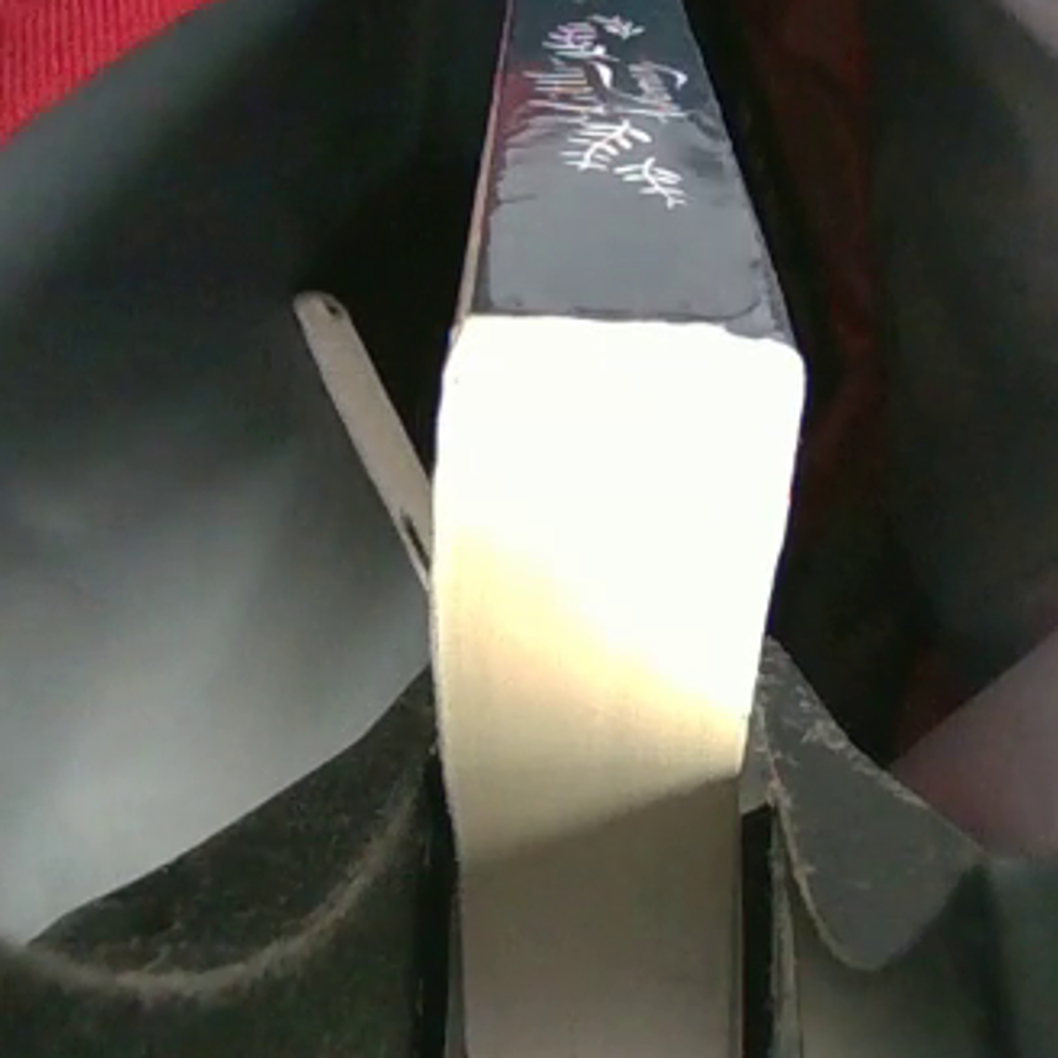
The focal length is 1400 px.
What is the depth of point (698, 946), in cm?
10.0
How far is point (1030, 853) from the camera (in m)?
0.25
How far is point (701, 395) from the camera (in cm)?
8.4
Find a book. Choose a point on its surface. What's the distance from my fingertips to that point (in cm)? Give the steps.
Where the fingertips would meet: at (612, 654), depth ≈ 14.9 cm
Book: at (620, 401), depth ≈ 8.4 cm
Forward = object depth - fingertip depth = 8.4 - 14.9 = -6.5 cm
Right of the fingertips ≈ 0.4 cm
Down from the fingertips ≈ -2.3 cm
Distance = sqrt(forward^2 + right^2 + down^2) = sqrt((-6.5)^2 + 0.4^2 + (-2.3)^2) = 6.9 cm
